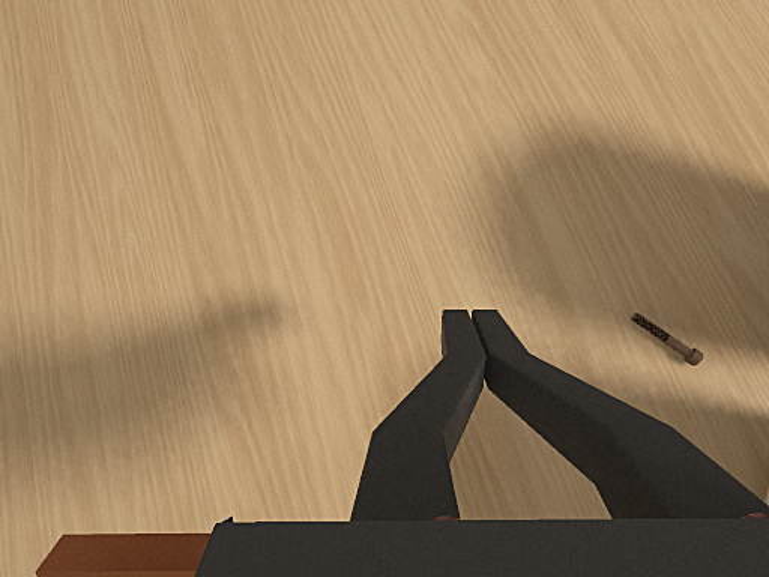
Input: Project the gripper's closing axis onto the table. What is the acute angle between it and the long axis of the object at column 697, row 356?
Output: About 39 deg
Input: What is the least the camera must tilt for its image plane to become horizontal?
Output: About 15 deg
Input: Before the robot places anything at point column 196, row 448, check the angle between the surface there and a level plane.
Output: About 0 deg
